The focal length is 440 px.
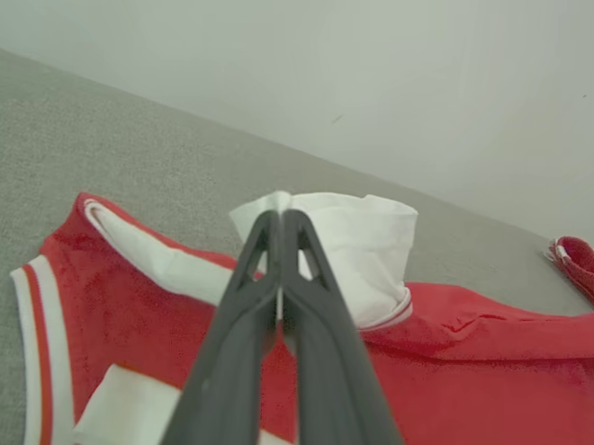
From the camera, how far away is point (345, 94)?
0.597 meters

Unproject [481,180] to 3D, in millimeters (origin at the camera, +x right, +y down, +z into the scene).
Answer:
(308, -72, 755)

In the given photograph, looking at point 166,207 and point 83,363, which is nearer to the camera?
point 83,363

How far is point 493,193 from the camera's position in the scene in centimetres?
78.3

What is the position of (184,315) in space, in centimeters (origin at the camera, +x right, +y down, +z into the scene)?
(-4.9, 4.0, 19.2)

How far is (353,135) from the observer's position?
2.097ft

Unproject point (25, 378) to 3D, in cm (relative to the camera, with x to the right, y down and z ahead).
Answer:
(-9.1, 5.2, 14.6)

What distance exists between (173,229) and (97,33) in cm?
34.2

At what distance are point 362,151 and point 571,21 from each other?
352 millimetres

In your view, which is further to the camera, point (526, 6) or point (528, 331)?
point (526, 6)

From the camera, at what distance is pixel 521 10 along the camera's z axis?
0.593 metres

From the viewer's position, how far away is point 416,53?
59.0 cm

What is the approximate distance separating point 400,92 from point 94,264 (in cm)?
53.1

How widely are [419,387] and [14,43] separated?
1.637ft

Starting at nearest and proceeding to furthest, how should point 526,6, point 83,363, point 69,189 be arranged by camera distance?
point 83,363 → point 69,189 → point 526,6

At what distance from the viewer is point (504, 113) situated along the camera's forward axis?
0.689 meters

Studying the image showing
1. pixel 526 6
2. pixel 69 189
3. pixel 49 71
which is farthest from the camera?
pixel 526 6

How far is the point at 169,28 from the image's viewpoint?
476 millimetres

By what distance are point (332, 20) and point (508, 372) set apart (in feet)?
1.409

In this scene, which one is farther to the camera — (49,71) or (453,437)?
(49,71)

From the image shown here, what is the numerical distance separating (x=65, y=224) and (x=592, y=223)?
993mm

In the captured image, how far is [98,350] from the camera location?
6.47 inches

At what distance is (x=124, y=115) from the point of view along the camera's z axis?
31.4 centimetres
